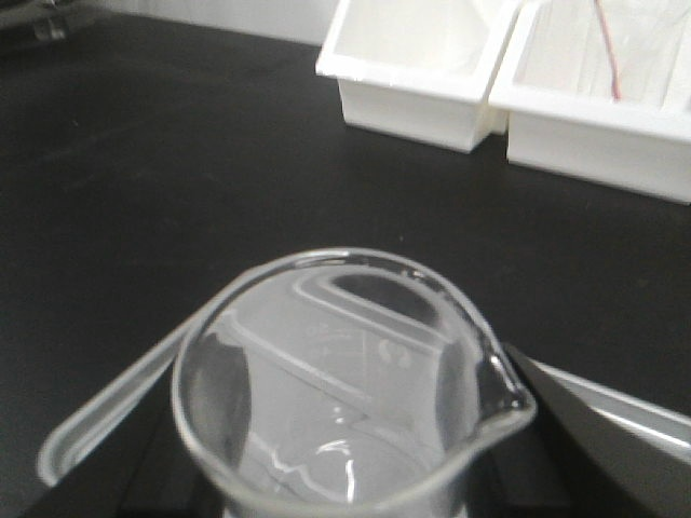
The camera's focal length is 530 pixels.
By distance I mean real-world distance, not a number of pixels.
<question>I want to know how far pixel 668,118 is from pixel 18,27. Roughly is fine.</question>
<answer>0.88 m</answer>
<question>I want to know how far pixel 452,202 is from pixel 403,228. Roughly is fine.</question>
<answer>0.05 m</answer>
<question>I want to know how far pixel 18,281 is from pixel 582,23. Roughly is fine.</question>
<answer>0.47 m</answer>
<question>Tell me how far into the scene pixel 403,228 sits, measured from the camera. Roughly is fine.</question>
<answer>0.38 m</answer>
<question>Is pixel 259,367 nearer the camera than pixel 452,202, or is it the reverse?</question>
<answer>Pixel 259,367</answer>
<question>Give me the depth of pixel 668,118. Roughly is fine.</question>
<answer>0.33 m</answer>
<question>Depth of pixel 582,23 from the viewer? Roughly is fine.</question>
<answer>0.45 m</answer>
<question>Depth check: is pixel 18,27 in front of pixel 18,281 from the camera's point of view? (Y/N)</question>
<answer>N</answer>
